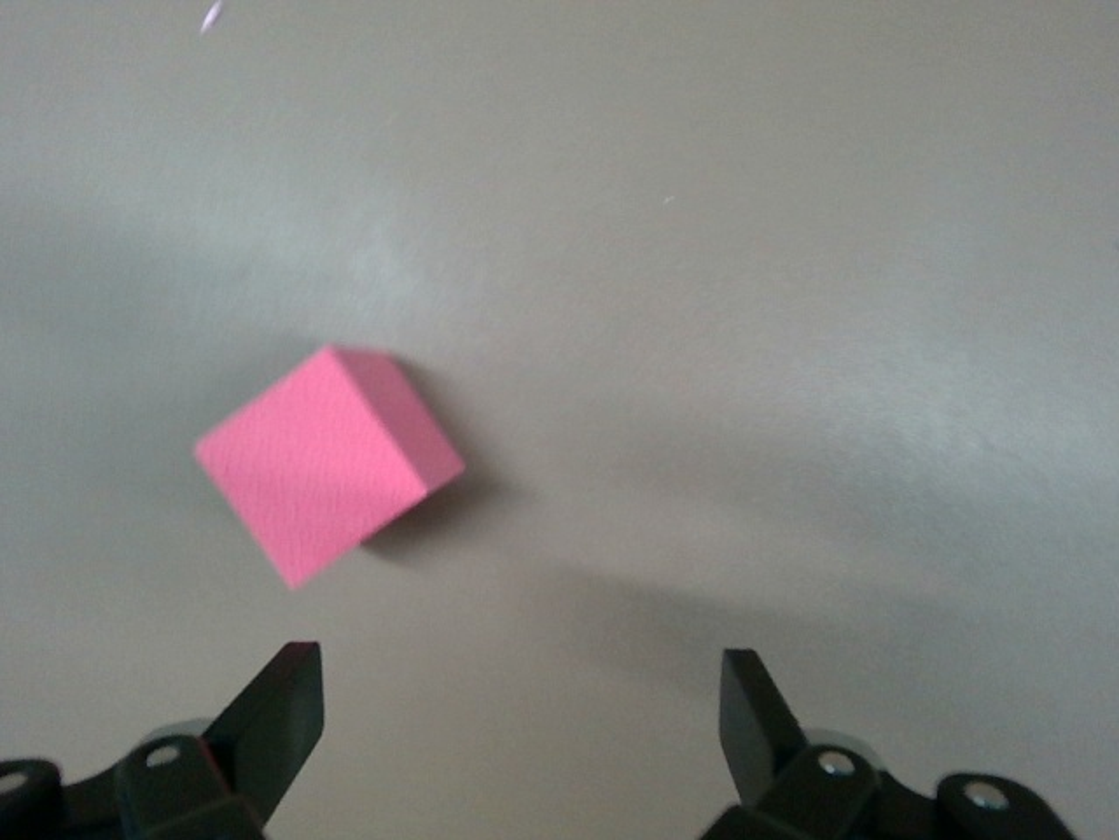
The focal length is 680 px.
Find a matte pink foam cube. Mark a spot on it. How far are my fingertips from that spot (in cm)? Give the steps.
Where the fingertips would meet: pixel (522, 684), depth ~ 16.4 cm
Matte pink foam cube: pixel (336, 450), depth ~ 22.8 cm
Forward = object depth - fingertip depth = 22.8 - 16.4 = 6.4 cm
Right of the fingertips ~ -6.7 cm
Down from the fingertips ~ -5.4 cm
Straight-line distance = sqrt(forward**2 + right**2 + down**2) = sqrt(6.4**2 + (-6.7)**2 + (-5.4)**2) = 10.7 cm
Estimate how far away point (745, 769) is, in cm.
12.9
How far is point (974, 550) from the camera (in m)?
0.28
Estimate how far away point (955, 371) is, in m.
0.28
